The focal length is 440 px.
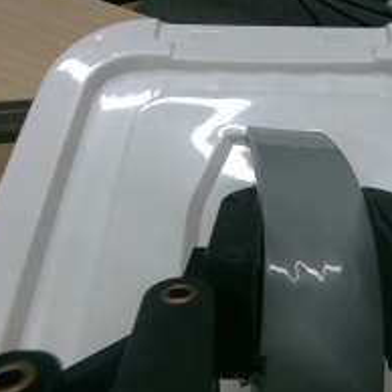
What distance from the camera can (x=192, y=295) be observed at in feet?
0.241

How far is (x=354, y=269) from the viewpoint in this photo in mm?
83

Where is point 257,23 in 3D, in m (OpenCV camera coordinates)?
(0.217, -0.605, 1.519)

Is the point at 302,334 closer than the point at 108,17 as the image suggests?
Yes

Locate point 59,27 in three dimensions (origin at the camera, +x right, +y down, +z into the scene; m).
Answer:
(-0.149, -0.189, 0.524)

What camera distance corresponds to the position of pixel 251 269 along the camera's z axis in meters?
0.077

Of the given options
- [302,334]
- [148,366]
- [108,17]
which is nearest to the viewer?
[148,366]

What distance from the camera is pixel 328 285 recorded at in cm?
8.2

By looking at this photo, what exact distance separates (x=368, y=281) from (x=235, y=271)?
1.09 inches

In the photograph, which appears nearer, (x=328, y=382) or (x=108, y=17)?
(x=328, y=382)

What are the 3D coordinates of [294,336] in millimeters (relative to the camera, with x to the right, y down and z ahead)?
(18, 26, 79)

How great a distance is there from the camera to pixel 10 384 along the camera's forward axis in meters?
0.066

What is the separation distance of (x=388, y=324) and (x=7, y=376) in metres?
0.064

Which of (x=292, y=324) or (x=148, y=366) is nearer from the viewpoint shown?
(x=148, y=366)

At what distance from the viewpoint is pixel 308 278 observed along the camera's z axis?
0.273 feet

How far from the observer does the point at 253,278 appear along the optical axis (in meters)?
0.077

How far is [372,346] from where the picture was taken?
0.077m

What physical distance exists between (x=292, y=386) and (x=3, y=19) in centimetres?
56.8

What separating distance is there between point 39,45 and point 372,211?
491 mm

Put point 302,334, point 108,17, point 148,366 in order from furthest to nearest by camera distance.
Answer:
point 108,17 → point 302,334 → point 148,366

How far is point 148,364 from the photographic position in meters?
0.059
